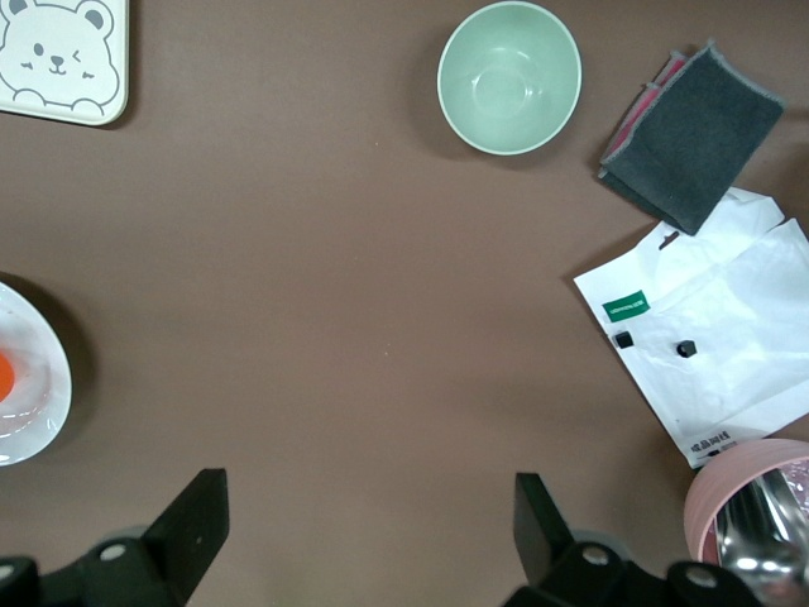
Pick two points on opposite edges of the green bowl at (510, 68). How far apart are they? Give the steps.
True size: about 12.1 cm
Edge pixels: (437, 78), (580, 78)
Size in the image = 580 - 437 = 143 px
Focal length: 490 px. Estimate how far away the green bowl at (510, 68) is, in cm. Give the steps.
Depth = focal length * true size / size in the image = 490 * 12.1 / 143 = 41.5 cm
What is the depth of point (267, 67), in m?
0.462
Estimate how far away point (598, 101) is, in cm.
46.4
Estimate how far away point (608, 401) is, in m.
0.535
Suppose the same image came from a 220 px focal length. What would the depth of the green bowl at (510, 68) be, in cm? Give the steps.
Depth = focal length * true size / size in the image = 220 * 12.1 / 143 = 18.6 cm
